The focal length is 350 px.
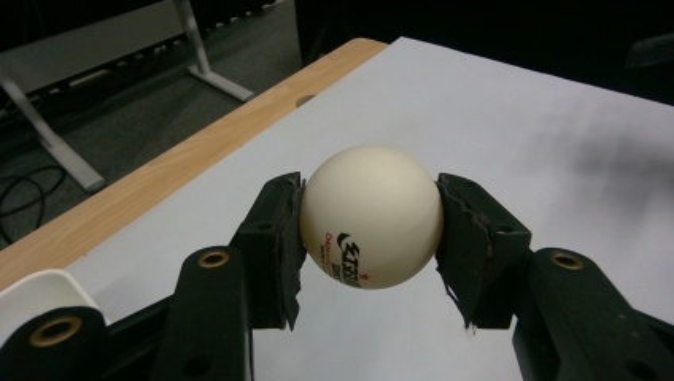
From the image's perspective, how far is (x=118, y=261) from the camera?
31.6 cm

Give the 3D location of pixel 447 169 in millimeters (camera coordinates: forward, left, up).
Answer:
(399, -127, 26)

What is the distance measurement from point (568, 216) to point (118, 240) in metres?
0.446

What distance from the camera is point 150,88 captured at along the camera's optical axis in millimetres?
1812

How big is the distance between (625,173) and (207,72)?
1833 millimetres

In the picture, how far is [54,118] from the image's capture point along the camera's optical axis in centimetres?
163.6

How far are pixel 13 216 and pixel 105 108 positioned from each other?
0.677 m

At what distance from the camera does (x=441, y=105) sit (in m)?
0.490

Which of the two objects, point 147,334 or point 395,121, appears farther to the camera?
point 395,121

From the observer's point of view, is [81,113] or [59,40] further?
[81,113]

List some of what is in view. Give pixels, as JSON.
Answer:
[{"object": "white ping-pong ball", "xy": [374, 216]}]

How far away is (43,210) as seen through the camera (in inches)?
49.16

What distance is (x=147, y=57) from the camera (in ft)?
6.707

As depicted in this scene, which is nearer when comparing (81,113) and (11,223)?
(11,223)

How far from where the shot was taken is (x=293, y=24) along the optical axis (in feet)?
7.701

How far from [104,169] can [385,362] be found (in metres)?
1.510

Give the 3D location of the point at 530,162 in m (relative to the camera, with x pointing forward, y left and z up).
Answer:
(0.403, -0.226, 0.034)

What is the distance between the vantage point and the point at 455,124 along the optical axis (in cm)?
45.8
